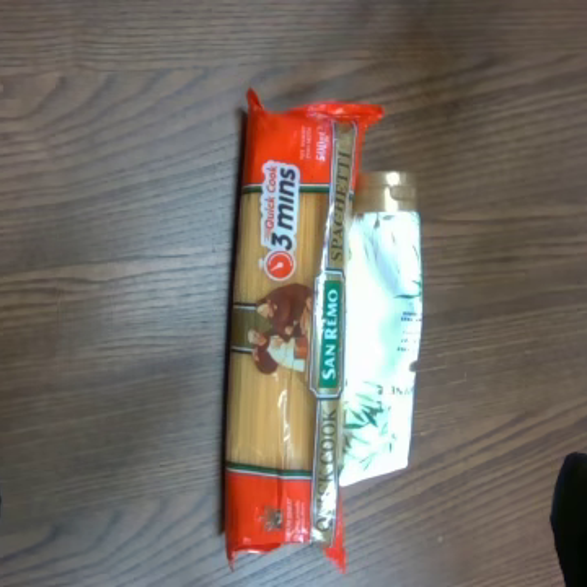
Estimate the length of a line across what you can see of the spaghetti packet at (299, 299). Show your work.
Actual span ~ 28.4 cm
Opposite edges: (279, 545), (315, 105)
Span in the image = sqrt((315 - 279)**2 + (545 - 105)**2) = 441 px
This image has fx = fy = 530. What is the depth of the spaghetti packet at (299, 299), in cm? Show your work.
Distance from the camera = focal length * actual span / span in the image = 530 * 28.4 / 441 = 34.1 cm
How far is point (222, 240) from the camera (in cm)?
36.4
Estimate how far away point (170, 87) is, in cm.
35.6
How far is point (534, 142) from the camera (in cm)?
42.5
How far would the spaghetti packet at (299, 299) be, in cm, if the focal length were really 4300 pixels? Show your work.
Distance from the camera = focal length * actual span / span in the image = 4300 * 28.4 / 441 = 276.9 cm
